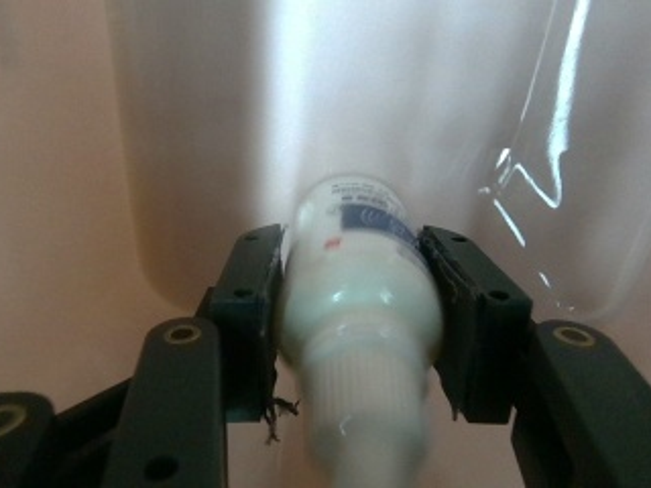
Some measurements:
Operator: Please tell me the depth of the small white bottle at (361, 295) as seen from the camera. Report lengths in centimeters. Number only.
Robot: 7.1
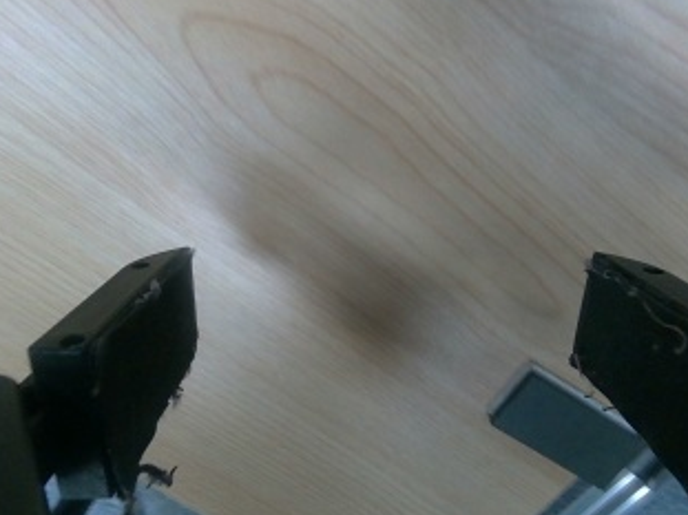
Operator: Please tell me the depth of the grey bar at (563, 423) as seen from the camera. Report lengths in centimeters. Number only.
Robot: 14.0
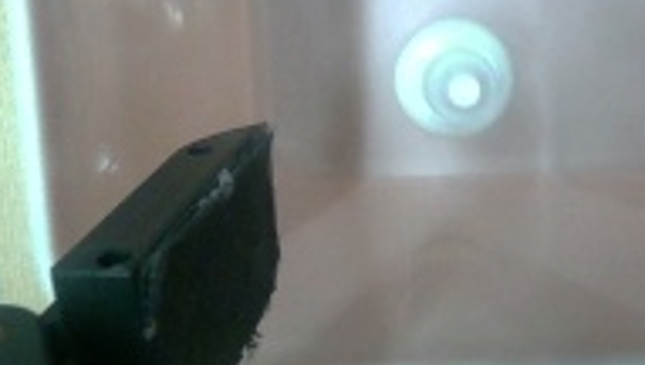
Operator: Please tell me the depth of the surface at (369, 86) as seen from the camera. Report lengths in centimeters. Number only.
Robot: 23.1
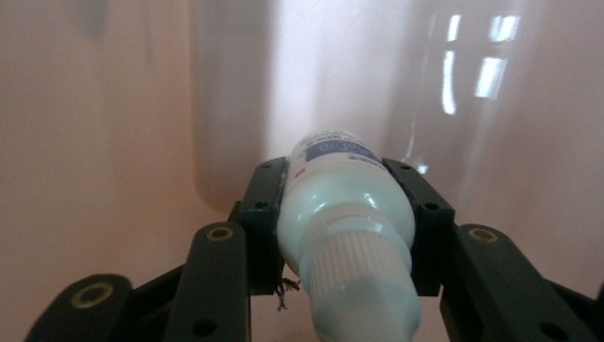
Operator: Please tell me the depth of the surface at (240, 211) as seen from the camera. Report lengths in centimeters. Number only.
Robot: 7.7
